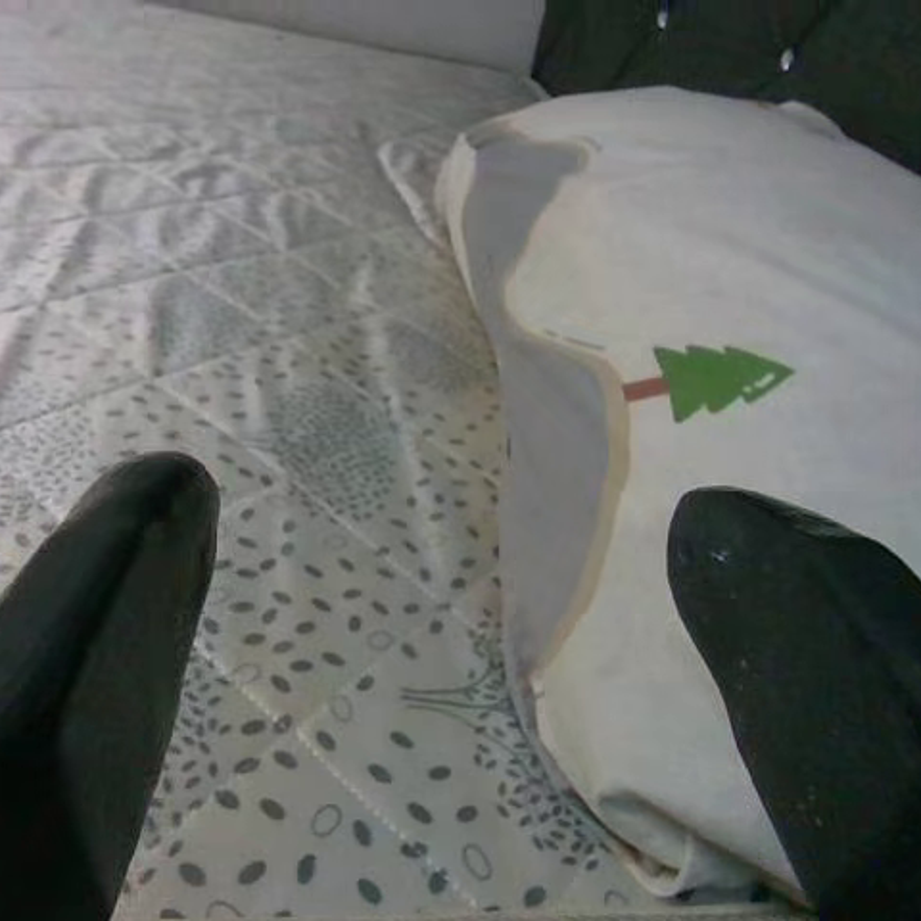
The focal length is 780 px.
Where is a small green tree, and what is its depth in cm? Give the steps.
Pixel: (703, 378)
Endpoints: (626, 387), (785, 378)
Apparent span = sqrt((785 - 626)**2 + (387 - 378)**2) = 159 px
Actual span ~ 5.8 cm
Depth = focal length * actual span / apparent span = 780 * 5.8 / 159 = 28.5 cm
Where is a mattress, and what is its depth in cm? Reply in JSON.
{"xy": [89, 235], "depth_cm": 55.4}
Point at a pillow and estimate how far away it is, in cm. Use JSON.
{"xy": [724, 298], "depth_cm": 32.0}
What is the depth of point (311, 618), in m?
0.318
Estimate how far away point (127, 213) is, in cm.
59.8
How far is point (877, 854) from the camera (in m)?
0.065
